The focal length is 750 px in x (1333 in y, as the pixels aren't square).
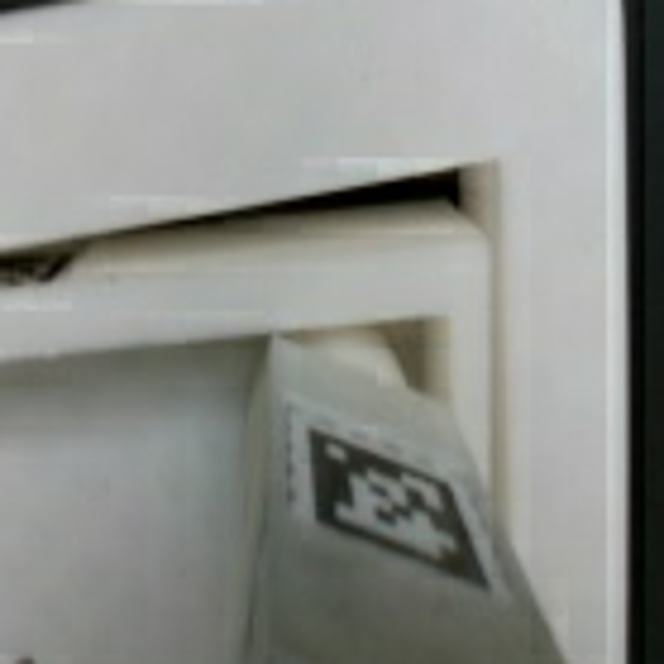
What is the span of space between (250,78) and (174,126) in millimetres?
13

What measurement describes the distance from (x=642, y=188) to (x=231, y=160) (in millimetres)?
84

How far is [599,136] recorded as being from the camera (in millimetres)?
123

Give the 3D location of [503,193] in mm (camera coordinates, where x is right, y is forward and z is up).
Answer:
(28, 122, 13)

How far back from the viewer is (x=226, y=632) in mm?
155

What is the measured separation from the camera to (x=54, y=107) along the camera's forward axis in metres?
0.115

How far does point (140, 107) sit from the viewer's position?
0.116 m

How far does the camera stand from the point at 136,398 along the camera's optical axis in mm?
148

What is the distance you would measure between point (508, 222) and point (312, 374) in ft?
0.115

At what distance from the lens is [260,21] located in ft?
0.379

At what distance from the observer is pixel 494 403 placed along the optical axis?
0.127 metres

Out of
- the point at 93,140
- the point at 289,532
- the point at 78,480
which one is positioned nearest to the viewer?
the point at 289,532

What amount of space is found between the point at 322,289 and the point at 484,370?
2.8cm

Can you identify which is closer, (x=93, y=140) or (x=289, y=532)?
(x=289, y=532)

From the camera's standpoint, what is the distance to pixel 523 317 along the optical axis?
0.411ft

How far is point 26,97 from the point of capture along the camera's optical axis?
0.114 metres

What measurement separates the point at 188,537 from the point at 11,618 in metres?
0.037

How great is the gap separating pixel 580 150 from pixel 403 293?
0.102 ft

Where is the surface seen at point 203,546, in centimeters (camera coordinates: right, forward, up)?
(-2.6, 15.2, -2.5)

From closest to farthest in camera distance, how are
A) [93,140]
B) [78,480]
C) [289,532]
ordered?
[289,532]
[93,140]
[78,480]

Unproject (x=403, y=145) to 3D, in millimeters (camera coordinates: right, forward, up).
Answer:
(11, 120, 17)

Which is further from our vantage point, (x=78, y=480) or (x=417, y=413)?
(x=78, y=480)
